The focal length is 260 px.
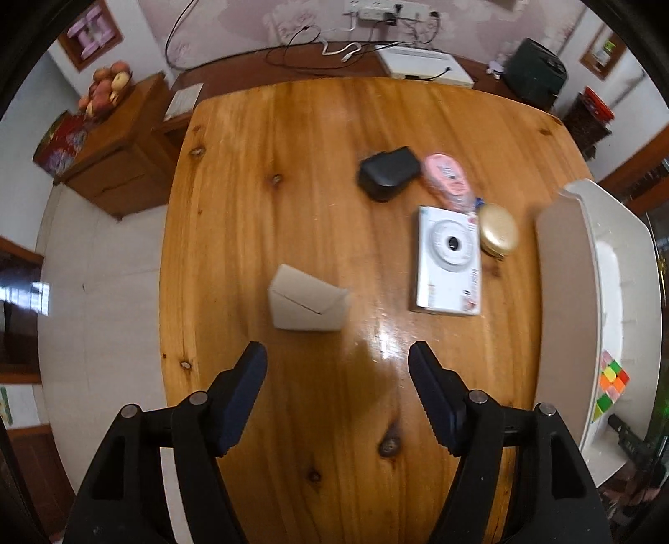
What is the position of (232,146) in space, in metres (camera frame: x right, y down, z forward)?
(-0.115, -0.149, 0.244)

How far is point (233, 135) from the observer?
0.811ft

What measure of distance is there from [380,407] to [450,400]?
13.1cm

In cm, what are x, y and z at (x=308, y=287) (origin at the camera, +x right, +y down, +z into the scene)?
(-2.0, 0.5, 18.5)

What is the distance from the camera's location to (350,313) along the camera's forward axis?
205mm

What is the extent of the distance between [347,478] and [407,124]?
36.8cm

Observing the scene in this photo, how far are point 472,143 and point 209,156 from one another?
310 mm

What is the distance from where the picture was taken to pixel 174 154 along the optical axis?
0.776 metres

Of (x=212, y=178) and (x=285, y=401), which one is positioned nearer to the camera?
(x=285, y=401)

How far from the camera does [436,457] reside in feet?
0.579

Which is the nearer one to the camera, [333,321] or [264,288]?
[333,321]

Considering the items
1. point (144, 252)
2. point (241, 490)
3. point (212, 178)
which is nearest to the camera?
point (241, 490)

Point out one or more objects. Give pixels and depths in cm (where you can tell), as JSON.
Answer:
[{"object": "white bin", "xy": [560, 260]}, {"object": "wooden table", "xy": [259, 176], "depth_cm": 23.4}, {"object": "gold round case", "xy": [498, 228], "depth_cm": 20.6}, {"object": "black case", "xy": [387, 172], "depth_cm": 20.8}, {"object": "beige wedge-shaped box", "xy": [307, 304], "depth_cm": 18.2}]

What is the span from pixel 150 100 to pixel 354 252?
3.135 ft

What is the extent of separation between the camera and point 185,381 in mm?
189

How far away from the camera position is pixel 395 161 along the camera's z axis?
211 millimetres

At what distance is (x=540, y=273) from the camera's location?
0.215 metres

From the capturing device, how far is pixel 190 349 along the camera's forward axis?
19.6 cm
